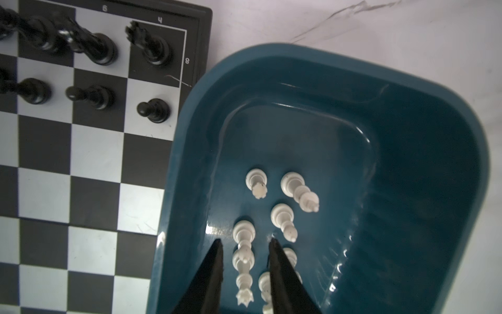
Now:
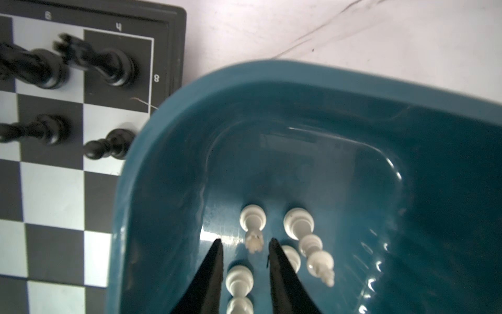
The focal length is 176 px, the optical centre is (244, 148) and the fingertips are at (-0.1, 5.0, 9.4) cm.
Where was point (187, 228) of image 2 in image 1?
[203, 187]
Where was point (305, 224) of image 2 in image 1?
[298, 182]
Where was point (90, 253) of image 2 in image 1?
[123, 202]
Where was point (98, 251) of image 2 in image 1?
[130, 200]
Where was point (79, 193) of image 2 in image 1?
[119, 151]
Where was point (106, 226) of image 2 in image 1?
[138, 180]
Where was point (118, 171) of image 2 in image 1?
[152, 133]
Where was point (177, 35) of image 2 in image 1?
[205, 28]
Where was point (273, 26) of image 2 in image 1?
[276, 27]
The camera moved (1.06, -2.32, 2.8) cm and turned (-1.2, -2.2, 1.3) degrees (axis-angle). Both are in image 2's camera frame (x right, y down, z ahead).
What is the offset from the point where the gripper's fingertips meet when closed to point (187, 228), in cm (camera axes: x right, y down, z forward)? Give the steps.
Match in image 1: (203, 187)
Lens distortion: small
With the camera's turn undone = (203, 187) rotated by (1.2, 2.2, -1.3) degrees = (211, 184)
Disparity in y = 184 - 228 = -44 px
Pixels from centre = 184 - 148 = 36 px
Depth = (focal length * move down - pixels from centre * move ahead) / disparity = (176 * (-2.32) - 36 * 2.8) / (-44) = (-408.32 - 100.8) / (-44) = -509.12 / (-44) = 11.6 cm
Right of the camera: about -3.8 cm
Down from the camera: about 4.9 cm
From the fingertips = (right, down, depth) - fingertips = (-3.8, 4.9, 11.6) - (-0.1, 5.0, 9.4) = (-3.7, -0.1, 2.2) cm
Is that point where the fingertips would close? no
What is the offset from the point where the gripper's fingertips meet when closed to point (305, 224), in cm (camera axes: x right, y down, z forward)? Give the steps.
Match in image 1: (298, 182)
Lens distortion: small
With the camera's turn undone = (298, 182) rotated by (1.2, 2.2, -1.3) degrees = (306, 177)
Disparity in y = 177 - 224 = -47 px
Pixels from centre = 177 - 148 = 29 px
Depth = (focal length * move down - pixels from centre * move ahead) / disparity = (176 * (-2.32) - 29 * 2.8) / (-47) = (-408.32 - 81.2) / (-47) = -489.52 / (-47) = 10.4 cm
Right of the camera: about 3.6 cm
Down from the camera: about 4.2 cm
From the fingertips = (right, down, depth) - fingertips = (3.6, 4.2, 10.4) - (-0.1, 5.0, 9.4) = (3.7, -0.8, 1.0) cm
Is that point where the fingertips would close? maybe
